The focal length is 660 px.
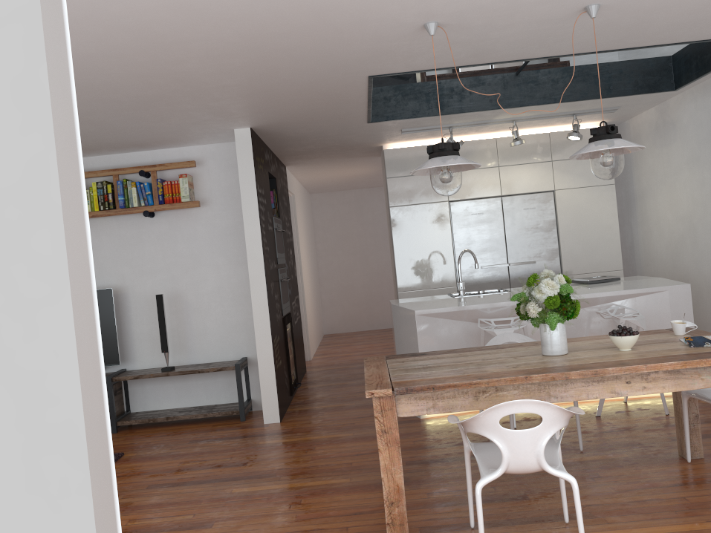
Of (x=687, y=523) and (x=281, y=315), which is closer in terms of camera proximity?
(x=687, y=523)

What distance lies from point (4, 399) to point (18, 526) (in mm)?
220

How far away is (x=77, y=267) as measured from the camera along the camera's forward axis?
1.15 metres

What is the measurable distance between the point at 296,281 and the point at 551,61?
3.85 m

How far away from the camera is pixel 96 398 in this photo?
1172 millimetres

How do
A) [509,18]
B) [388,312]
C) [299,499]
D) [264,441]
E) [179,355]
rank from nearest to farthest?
[509,18] → [299,499] → [264,441] → [179,355] → [388,312]

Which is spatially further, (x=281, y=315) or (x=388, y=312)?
(x=388, y=312)

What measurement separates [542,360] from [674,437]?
154 cm

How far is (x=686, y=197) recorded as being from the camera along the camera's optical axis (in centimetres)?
604

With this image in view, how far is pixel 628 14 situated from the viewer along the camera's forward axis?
3.61m

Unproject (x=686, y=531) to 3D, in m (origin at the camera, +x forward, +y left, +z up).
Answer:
(2.90, -1.44, -1.16)

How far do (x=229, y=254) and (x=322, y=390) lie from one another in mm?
1737

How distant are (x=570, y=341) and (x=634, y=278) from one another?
7.60 ft

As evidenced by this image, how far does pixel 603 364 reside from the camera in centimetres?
303

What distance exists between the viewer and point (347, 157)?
25.4 feet

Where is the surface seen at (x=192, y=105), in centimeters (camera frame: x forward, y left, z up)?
(459, 114, 113)

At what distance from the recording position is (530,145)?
276 inches

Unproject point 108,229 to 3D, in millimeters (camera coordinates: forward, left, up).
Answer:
(6112, 2299, 350)

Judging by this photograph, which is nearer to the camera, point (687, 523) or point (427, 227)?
point (687, 523)

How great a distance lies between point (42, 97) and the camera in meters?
1.10

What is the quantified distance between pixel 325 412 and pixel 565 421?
10.9 feet

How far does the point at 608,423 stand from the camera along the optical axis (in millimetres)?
4633

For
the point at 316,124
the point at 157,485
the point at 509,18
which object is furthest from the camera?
the point at 316,124
